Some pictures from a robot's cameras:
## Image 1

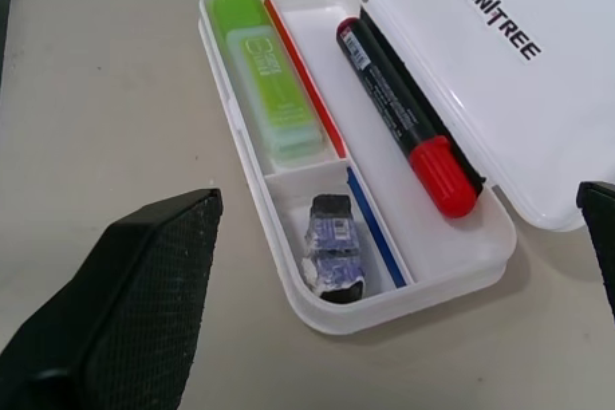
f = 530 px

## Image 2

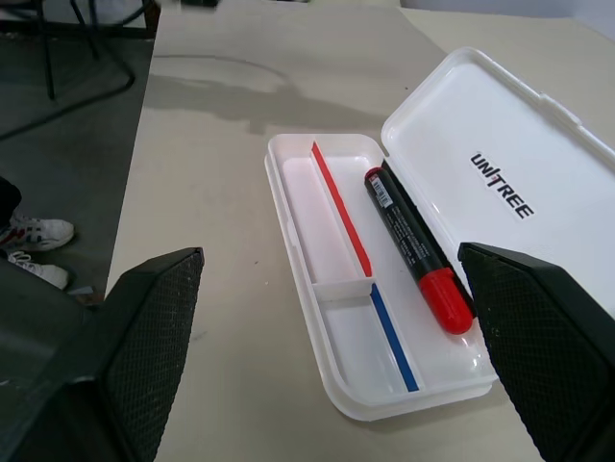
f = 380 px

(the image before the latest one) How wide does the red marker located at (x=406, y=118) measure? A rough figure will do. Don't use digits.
sixteen millimetres

